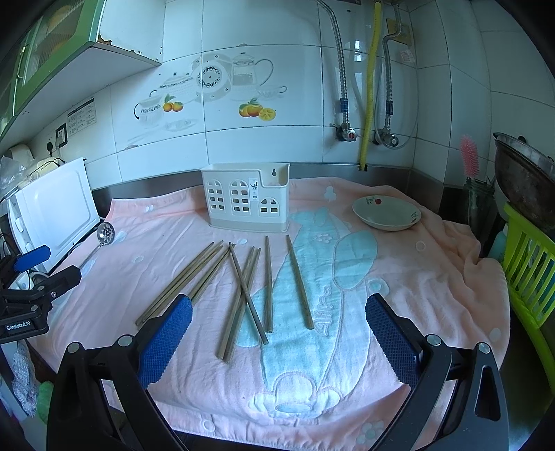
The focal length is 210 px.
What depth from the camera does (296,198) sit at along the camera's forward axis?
0.59m

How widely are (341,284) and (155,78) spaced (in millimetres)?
709

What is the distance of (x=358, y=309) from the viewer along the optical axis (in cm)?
27.7

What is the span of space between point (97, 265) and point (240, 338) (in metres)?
0.39

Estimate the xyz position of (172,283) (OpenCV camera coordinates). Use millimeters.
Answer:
(-179, 82, 330)

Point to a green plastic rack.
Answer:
(530, 278)

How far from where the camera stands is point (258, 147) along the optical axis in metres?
0.56

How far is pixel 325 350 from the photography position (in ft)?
0.75

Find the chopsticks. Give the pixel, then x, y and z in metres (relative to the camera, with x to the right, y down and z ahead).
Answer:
(244,286), at (-0.049, 0.076, 0.313)

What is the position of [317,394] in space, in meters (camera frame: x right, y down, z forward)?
(0.044, 0.173, 0.183)

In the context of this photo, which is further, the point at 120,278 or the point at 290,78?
the point at 290,78

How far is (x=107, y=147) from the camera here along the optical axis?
1.648 ft

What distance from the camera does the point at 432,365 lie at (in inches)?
1.89

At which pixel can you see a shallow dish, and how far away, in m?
(387, 212), 0.517 m

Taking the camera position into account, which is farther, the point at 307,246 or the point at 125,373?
the point at 307,246

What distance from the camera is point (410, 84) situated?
0.44m

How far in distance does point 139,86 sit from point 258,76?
363mm

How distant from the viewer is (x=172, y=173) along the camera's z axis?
573 mm

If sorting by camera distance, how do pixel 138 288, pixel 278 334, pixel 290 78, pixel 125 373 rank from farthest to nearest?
pixel 290 78 → pixel 138 288 → pixel 278 334 → pixel 125 373

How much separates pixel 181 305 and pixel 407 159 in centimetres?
73.5
